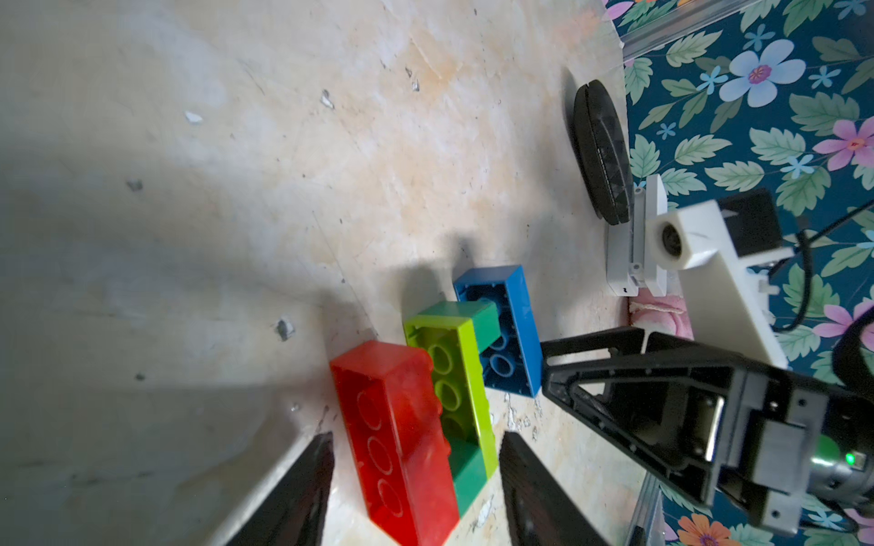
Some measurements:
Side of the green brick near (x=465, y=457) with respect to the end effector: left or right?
Right.

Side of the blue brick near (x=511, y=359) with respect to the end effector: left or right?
Right.

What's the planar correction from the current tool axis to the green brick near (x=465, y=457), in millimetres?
Right 17 millimetres and down 26 millimetres.

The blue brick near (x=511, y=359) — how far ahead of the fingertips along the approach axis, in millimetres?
Roughly 54 millimetres.

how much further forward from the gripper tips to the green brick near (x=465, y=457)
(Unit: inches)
Roughly 0.6 inches.

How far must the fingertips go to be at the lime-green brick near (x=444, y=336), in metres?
Roughly 0.039 metres.

